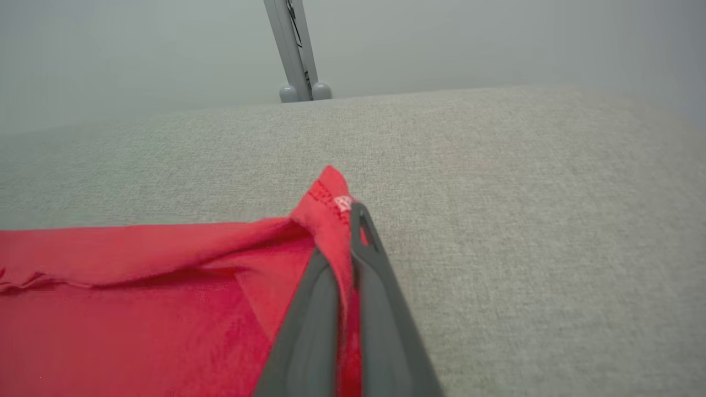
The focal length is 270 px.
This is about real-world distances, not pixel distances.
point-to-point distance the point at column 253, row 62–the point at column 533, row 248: 56.1cm
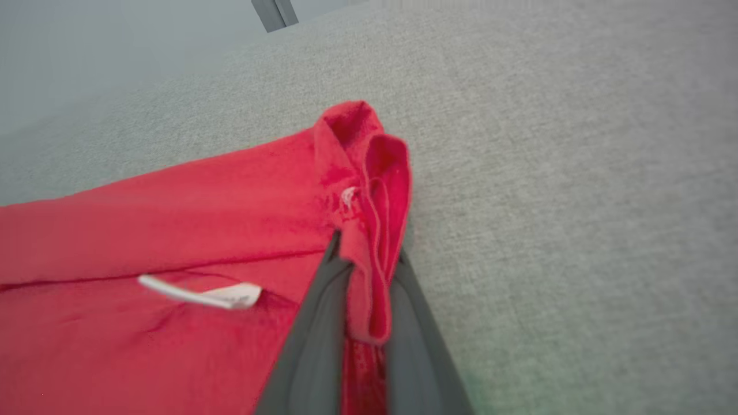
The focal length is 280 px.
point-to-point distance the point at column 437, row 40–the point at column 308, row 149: 11.1cm
